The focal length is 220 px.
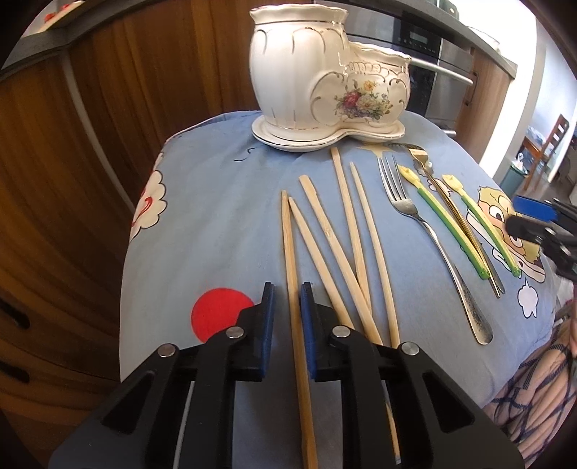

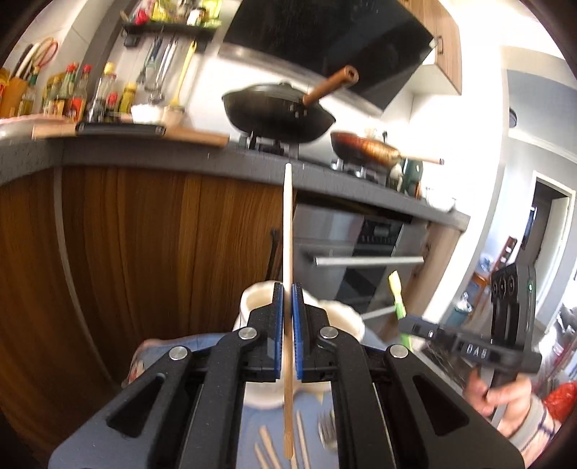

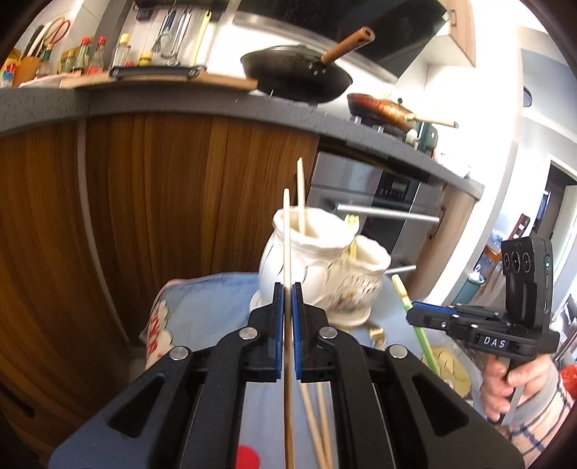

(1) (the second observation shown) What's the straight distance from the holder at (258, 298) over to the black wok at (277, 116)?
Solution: 0.46 m.
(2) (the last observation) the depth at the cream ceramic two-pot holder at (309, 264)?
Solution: 0.20 m.
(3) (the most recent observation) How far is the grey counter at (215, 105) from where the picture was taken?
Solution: 0.30 m.
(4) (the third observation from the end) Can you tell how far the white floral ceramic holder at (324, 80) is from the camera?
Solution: 0.14 m.
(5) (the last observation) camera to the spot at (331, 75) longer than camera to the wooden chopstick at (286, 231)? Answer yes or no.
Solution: Yes.
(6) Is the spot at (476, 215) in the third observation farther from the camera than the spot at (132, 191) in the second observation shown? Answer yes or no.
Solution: Yes.
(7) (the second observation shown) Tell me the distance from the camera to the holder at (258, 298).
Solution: 0.23 m.
